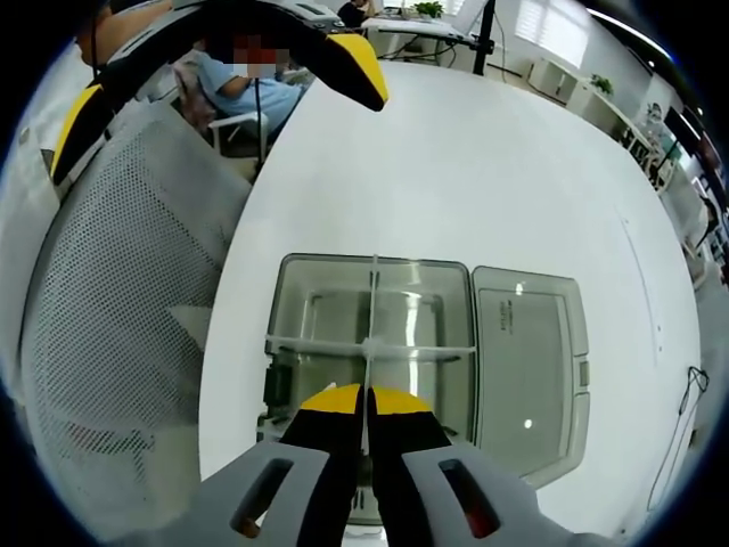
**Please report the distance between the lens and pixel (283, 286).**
approximately 13.8 cm

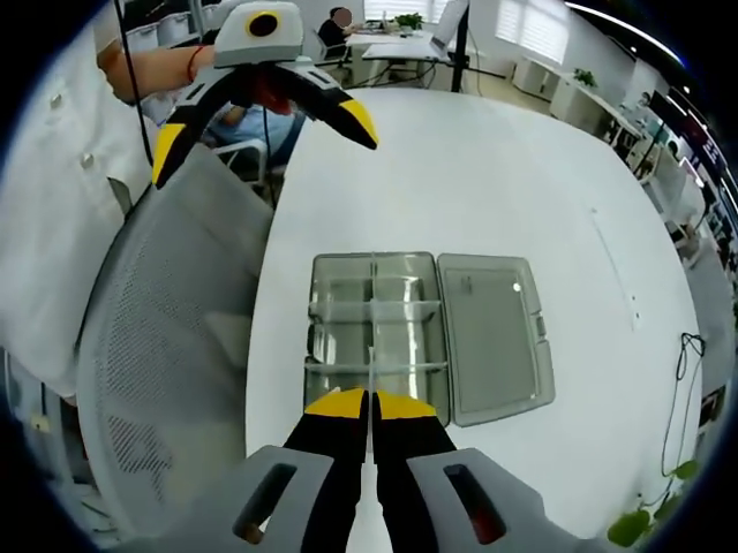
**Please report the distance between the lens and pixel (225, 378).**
approximately 22.5 cm

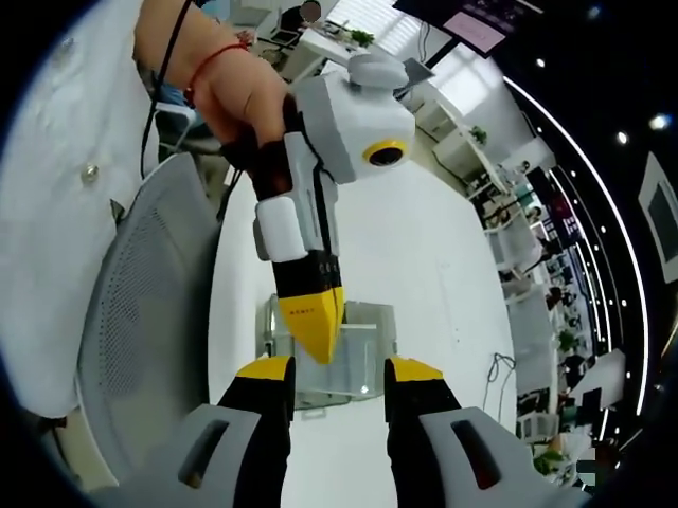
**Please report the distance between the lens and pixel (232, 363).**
approximately 26.0 cm

